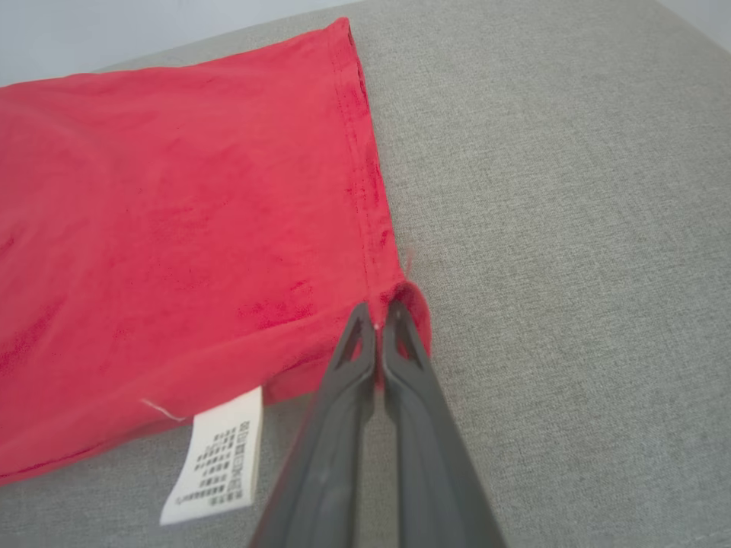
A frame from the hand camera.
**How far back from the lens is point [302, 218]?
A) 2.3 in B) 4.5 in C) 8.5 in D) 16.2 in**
C) 8.5 in

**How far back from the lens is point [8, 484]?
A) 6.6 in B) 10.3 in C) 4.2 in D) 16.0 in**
A) 6.6 in

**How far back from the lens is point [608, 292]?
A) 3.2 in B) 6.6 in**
B) 6.6 in

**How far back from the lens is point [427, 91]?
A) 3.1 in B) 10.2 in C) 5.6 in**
B) 10.2 in

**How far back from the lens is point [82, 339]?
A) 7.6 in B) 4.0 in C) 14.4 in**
A) 7.6 in

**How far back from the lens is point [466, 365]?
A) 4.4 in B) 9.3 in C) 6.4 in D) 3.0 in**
C) 6.4 in

